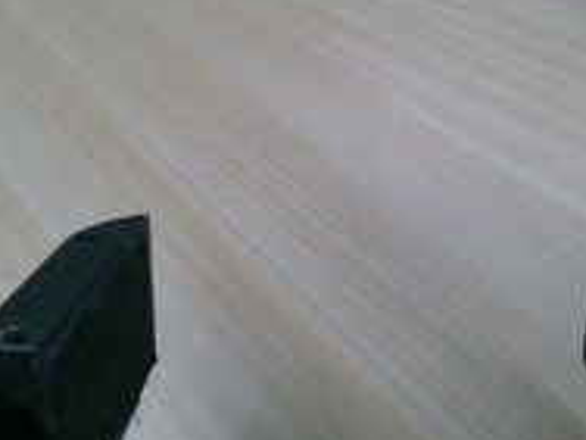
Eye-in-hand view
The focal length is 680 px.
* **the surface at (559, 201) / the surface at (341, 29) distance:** 0.075 m
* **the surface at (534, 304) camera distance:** 0.124 m
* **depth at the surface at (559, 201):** 0.135 m
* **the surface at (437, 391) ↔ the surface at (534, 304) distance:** 0.025 m
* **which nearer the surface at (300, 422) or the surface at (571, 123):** the surface at (300, 422)
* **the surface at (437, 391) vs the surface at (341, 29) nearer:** the surface at (437, 391)
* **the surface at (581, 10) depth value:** 0.163 m
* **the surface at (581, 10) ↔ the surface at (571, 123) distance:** 0.037 m
